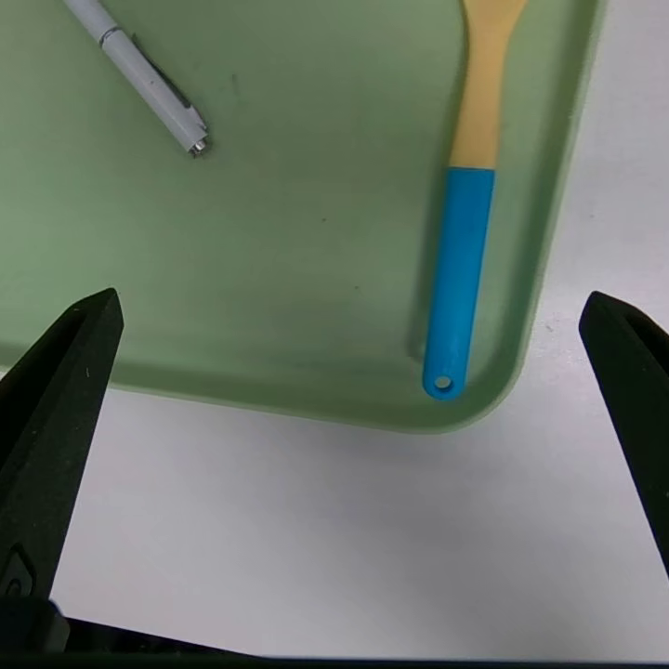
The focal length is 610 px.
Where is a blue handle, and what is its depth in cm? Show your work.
Location: (471, 182)
Edges: (443, 400), (472, 168)
Span in the image = √((472 − 443)² + (400 − 168)²) = 234 px
Physical span ≈ 7.7 cm
Depth = focal length × physical span ÷ span in the image = 610 × 7.7 ÷ 234 = 20.1 cm
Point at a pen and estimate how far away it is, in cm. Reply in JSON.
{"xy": [157, 91], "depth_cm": 19.9}
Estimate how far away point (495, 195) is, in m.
0.202
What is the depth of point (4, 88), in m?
0.215
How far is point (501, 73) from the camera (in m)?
0.183
